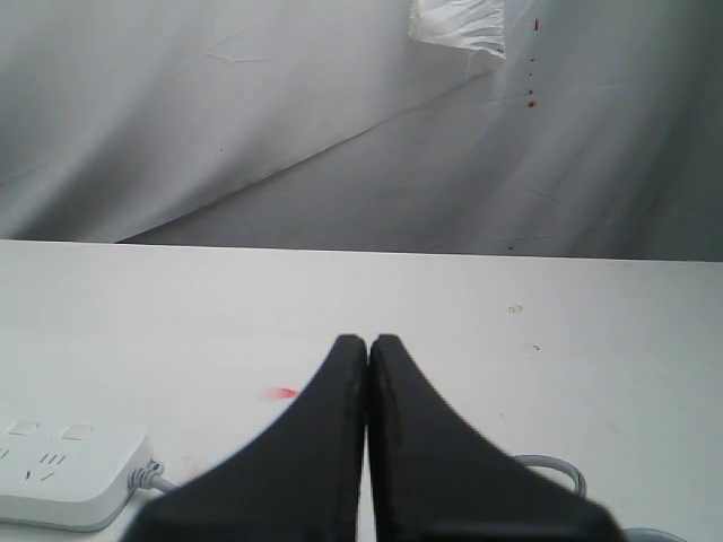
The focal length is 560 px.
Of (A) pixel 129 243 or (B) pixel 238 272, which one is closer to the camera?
(B) pixel 238 272

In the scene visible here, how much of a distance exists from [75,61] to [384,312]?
2.321 ft

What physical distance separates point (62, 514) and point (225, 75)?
2.353ft

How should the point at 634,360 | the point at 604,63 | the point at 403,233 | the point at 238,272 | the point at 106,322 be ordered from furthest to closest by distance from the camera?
the point at 403,233, the point at 604,63, the point at 238,272, the point at 106,322, the point at 634,360

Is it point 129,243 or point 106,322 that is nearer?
point 106,322

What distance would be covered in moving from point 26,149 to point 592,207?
973mm

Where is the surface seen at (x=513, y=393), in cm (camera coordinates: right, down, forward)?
(12.3, 11.8, 44.8)

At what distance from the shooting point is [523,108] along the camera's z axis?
853 millimetres

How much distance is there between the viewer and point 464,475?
2.61 inches

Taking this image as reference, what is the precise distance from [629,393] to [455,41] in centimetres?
52.6

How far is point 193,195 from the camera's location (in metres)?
0.987

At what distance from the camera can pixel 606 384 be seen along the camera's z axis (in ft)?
1.485

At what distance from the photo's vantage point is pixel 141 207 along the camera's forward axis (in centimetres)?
101.3

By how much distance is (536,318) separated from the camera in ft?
1.788

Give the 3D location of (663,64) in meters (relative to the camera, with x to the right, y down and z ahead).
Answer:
(0.431, -0.258, 0.799)

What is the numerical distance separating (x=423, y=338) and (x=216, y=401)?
0.633 feet

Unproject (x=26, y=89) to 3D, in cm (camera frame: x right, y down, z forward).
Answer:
(-56.4, -26.4, 95.0)

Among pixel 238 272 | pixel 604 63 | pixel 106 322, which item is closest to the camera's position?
pixel 106 322

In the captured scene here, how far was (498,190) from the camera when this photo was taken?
910 millimetres

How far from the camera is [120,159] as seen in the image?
981mm

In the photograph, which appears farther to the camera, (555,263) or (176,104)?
(176,104)

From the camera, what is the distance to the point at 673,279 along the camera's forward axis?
0.602 metres
